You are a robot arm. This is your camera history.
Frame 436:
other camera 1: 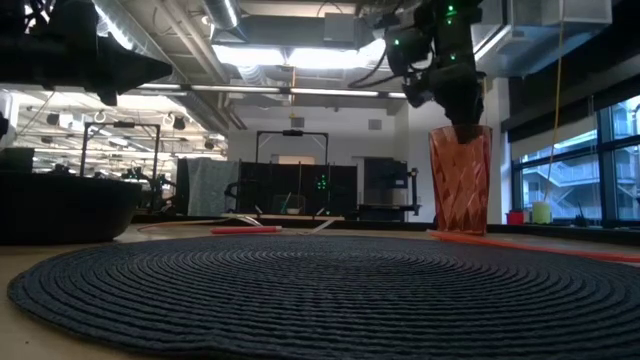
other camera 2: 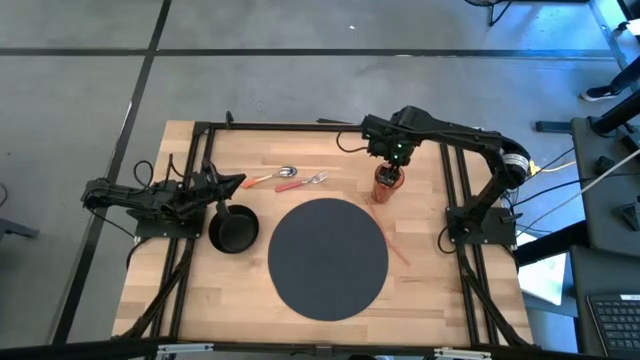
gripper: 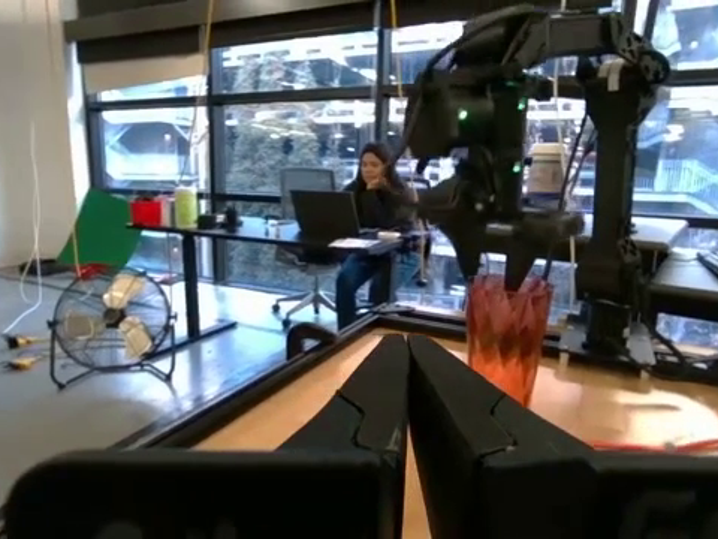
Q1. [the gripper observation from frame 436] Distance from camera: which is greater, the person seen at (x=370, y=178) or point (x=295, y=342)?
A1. person seen at (x=370, y=178)

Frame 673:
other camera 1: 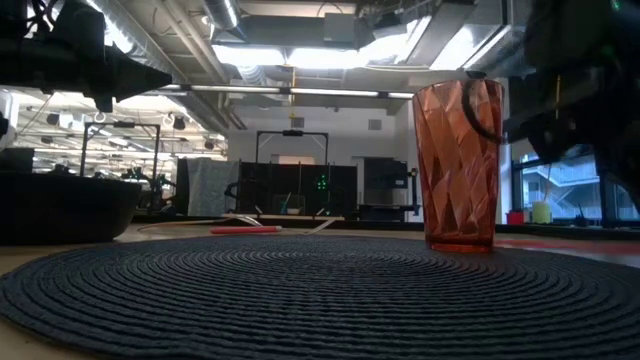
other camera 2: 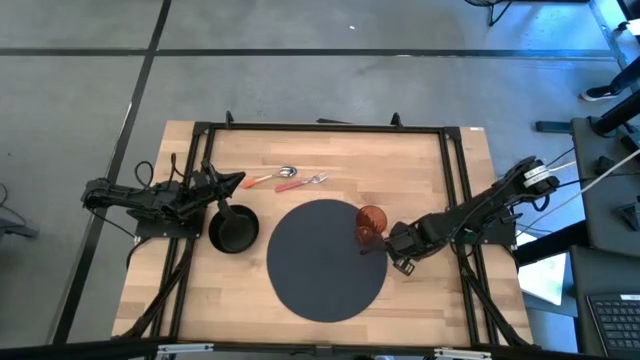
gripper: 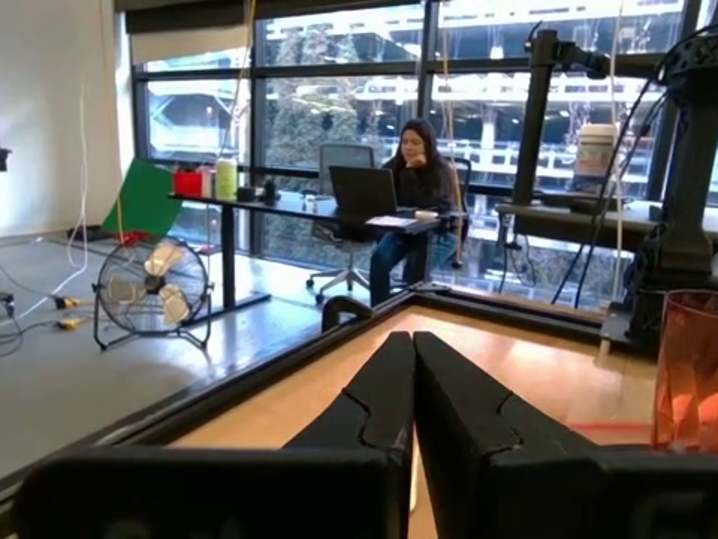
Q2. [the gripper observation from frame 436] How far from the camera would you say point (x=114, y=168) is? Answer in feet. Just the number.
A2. 13.5

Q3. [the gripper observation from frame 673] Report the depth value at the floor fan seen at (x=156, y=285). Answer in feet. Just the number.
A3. 7.5

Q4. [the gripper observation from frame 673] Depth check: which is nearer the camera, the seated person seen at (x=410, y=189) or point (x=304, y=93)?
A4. seated person seen at (x=410, y=189)

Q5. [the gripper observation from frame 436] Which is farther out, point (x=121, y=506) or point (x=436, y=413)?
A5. point (x=436, y=413)

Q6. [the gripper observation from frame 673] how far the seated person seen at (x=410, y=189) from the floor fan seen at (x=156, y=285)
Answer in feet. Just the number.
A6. 4.2

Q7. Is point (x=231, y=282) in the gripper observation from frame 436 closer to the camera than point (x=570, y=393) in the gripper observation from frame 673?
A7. No

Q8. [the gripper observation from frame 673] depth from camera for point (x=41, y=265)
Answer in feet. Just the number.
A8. 11.1

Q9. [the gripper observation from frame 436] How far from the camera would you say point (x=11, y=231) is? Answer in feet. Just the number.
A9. 12.3

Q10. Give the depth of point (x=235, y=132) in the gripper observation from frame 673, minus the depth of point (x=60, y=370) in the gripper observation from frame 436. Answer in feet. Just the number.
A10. 5.0

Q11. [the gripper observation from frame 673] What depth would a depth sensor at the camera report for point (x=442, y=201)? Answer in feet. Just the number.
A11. 7.7

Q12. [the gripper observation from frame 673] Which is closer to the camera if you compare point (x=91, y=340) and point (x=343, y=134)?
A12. point (x=91, y=340)

